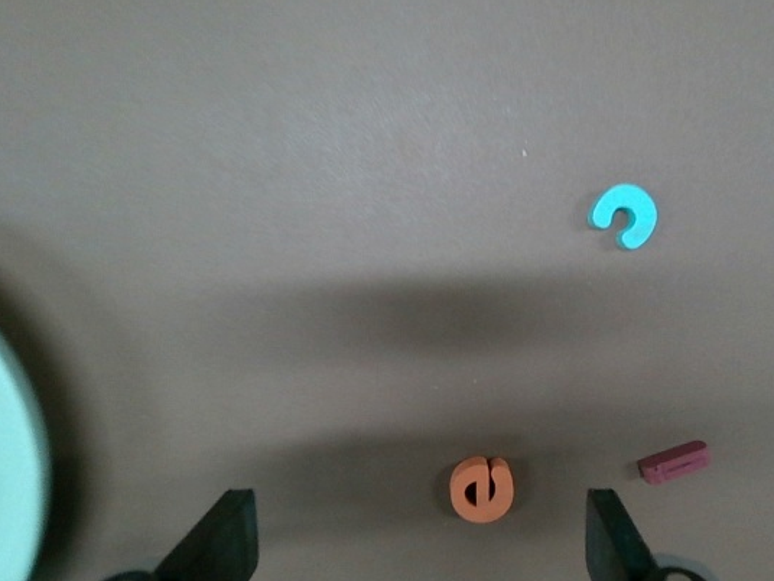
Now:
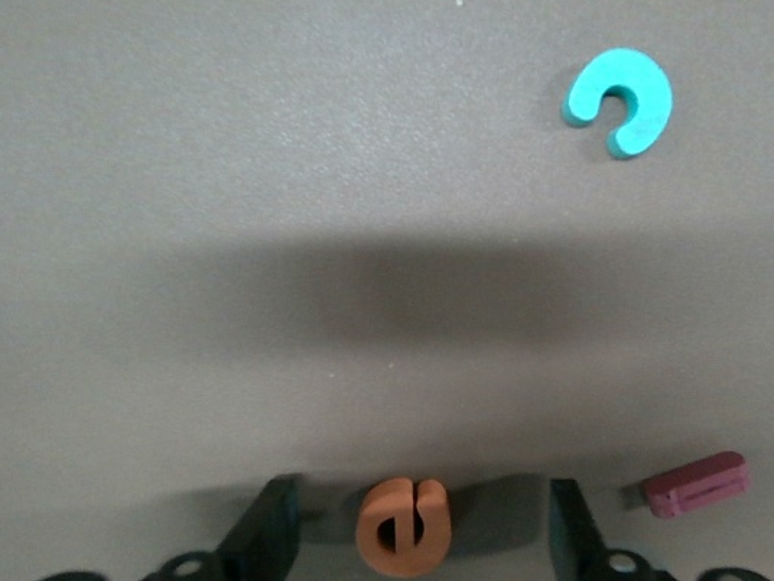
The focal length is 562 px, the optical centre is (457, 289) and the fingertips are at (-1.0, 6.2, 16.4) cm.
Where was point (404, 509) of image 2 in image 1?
[483, 476]
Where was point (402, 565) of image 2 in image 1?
[481, 514]
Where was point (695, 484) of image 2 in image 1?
[673, 461]
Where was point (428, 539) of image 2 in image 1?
[498, 497]
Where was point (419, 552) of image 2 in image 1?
[492, 505]
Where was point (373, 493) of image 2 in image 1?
[462, 465]
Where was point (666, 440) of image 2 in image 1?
[654, 430]
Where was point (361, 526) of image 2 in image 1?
[454, 487]
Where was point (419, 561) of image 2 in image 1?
[492, 511]
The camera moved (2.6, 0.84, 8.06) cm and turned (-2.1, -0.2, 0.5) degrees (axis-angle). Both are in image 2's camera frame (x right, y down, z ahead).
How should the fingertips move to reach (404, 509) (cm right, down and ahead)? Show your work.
Match in image 1: (483, 476)
Lens distortion: small
With the camera's turn undone = (483, 476) rotated by (2.1, 0.2, -0.5) degrees = (486, 453)
Parallax in x = 486 - 404 = 82 px
Pixels from centre = 486 - 457 = 29 px
Depth = (focal length * move right - pixels from centre * move ahead) / parallax = (562 * 2.6 - 29 * 8.06) / 82 = (1461.2 - 233.74) / 82 = 1227.46 / 82 = 15.0 cm
Right of the camera = (x - centre x) * depth / focal length = (404 - 457) * 15.0 / 562 = -1.4 cm
Down from the camera = (y - centre y) * depth / focal length = (509 - 289) * 15.0 / 562 = 5.9 cm
From the fingertips = (right, down, depth) - fingertips = (-1.4, 5.9, 15.0) - (-1.0, 6.2, 16.4) = (-0.4, -0.3, -1.4) cm
Would the fingertips close on that exact spot? yes
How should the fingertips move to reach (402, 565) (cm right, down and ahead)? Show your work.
Match in image 1: (481, 514)
Lens distortion: small
With the camera's turn undone = (481, 514) rotated by (2.1, 0.2, -0.5) degrees = (484, 490)
Parallax in x = 484 - 402 = 82 px
Pixels from centre = 484 - 457 = 27 px
Depth = (focal length * move right - pixels from centre * move ahead) / parallax = (562 * 2.6 - 27 * 8.06) / 82 = (1461.2 - 217.62) / 82 = 1243.58 / 82 = 15.2 cm
Right of the camera = (x - centre x) * depth / focal length = (402 - 457) * 15.2 / 562 = -1.5 cm
Down from the camera = (y - centre y) * depth / focal length = (565 - 289) * 15.2 / 562 = 7.5 cm
From the fingertips = (right, down, depth) - fingertips = (-1.5, 7.5, 15.2) - (-1.0, 6.2, 16.4) = (-0.5, 1.3, -1.2) cm
Would the fingertips close on that exact spot? maybe
